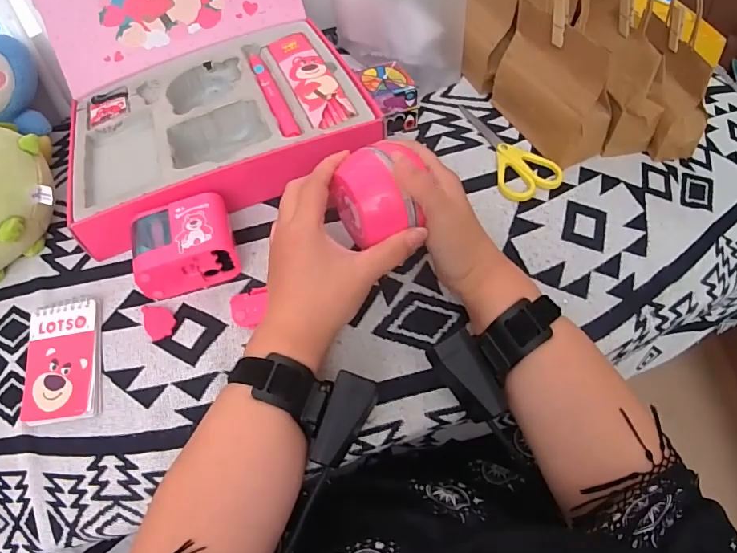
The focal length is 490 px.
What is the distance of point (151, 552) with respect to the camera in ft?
0.847

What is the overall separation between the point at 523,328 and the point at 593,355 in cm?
6.2

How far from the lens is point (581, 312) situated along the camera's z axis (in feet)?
1.383

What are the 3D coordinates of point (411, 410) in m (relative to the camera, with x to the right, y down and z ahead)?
(0.035, 0.103, 0.376)

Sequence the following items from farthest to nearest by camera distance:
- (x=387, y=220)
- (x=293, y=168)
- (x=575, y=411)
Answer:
(x=293, y=168) > (x=387, y=220) > (x=575, y=411)

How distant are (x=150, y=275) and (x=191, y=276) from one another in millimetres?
39

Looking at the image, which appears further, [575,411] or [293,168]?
[293,168]

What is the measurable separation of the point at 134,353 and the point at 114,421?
6.6 centimetres

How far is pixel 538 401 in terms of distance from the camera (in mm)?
339

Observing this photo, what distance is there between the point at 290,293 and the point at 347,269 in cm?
4.5

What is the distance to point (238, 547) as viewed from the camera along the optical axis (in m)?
0.281

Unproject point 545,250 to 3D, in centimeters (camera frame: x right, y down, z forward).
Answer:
(17.2, -2.7, 45.8)

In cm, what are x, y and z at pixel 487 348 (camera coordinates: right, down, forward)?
(8.9, 5.1, 35.6)

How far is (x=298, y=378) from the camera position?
13.17 inches

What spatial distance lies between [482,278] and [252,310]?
195 mm

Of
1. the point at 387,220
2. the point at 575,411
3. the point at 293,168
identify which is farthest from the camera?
the point at 293,168

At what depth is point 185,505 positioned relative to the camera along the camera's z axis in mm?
278

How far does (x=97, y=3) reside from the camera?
1.570 feet

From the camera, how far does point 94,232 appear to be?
423 millimetres

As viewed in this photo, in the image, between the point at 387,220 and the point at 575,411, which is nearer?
the point at 575,411

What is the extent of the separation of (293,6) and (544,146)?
353mm

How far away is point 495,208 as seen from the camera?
48.5cm
